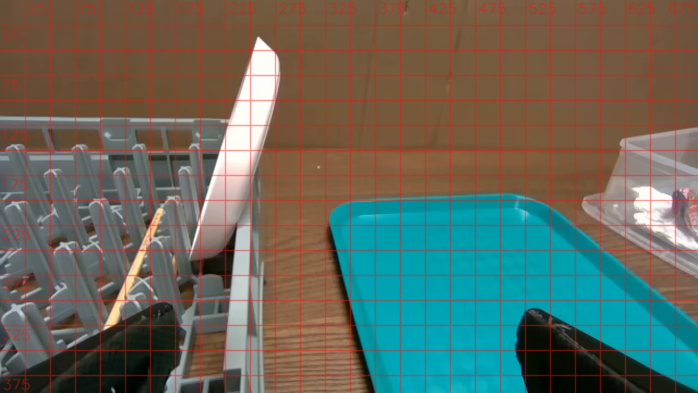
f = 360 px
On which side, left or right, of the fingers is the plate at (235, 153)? left
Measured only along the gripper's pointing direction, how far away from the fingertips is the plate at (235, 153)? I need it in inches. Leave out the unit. 5.2
